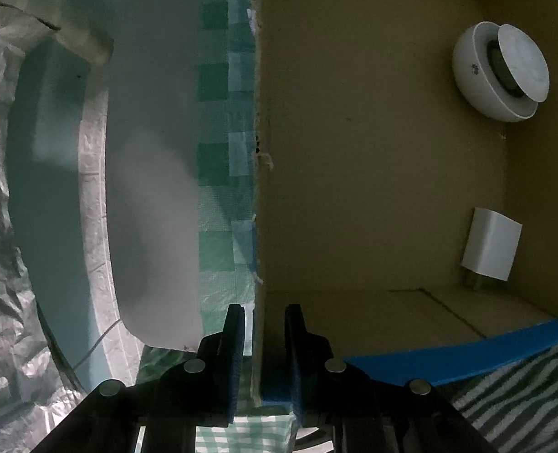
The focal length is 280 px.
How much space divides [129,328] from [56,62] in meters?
0.458

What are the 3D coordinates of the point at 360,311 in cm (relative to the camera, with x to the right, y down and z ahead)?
(5.2, 5.2, 16.5)

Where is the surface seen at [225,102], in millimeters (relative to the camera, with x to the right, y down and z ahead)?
(-35, -84, 172)

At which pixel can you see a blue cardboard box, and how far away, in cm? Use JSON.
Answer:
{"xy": [459, 358], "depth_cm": 10.1}

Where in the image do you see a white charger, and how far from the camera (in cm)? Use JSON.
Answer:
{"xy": [490, 251], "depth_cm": 17.0}

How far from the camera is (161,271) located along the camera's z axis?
188 mm

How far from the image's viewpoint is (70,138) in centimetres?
38.7

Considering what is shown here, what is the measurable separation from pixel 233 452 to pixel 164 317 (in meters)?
0.721

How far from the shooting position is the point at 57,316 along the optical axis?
0.367 metres

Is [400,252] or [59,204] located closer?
[400,252]

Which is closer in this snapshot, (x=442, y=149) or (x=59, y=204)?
(x=442, y=149)

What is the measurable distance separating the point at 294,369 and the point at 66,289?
20.14 inches

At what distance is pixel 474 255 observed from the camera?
0.588ft

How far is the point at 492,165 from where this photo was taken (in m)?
0.186

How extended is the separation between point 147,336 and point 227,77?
20.6 cm

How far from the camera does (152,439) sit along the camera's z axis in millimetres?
44

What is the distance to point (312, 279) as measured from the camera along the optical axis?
7.57 inches

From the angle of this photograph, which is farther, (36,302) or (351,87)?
(36,302)

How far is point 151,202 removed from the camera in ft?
0.590
